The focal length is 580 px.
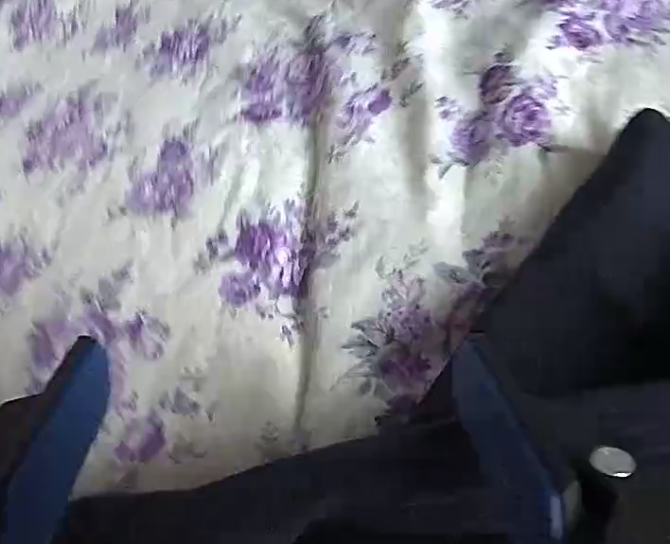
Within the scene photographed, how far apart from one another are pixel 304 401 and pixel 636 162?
0.133 m

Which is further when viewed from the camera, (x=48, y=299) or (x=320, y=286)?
(x=48, y=299)

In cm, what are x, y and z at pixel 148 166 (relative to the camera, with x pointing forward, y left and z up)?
(27.0, 9.1, 5.0)

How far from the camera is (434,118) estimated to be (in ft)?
0.722

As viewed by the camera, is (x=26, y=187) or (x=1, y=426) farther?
(x=26, y=187)

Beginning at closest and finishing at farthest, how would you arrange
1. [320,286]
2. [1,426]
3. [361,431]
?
[1,426] → [361,431] → [320,286]

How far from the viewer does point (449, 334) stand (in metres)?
0.183

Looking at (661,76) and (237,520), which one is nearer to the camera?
(237,520)

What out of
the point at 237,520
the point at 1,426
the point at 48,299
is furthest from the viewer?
the point at 48,299

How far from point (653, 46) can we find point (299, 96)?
160mm

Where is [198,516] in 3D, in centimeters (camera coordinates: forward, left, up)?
(13.3, 3.2, -6.2)

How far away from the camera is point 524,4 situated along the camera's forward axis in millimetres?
227

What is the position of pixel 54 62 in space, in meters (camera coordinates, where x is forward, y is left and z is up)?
(0.367, 0.203, 0.148)

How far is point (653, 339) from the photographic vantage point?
5.98 inches

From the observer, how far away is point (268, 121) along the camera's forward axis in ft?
0.840

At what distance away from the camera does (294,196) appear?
23.2cm

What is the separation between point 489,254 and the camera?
7.46 inches

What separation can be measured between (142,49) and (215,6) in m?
0.053

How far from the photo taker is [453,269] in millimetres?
192

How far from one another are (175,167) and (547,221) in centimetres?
16.7

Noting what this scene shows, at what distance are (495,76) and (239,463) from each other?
17.4 centimetres

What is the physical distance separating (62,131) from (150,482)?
226 millimetres

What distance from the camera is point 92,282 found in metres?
0.245
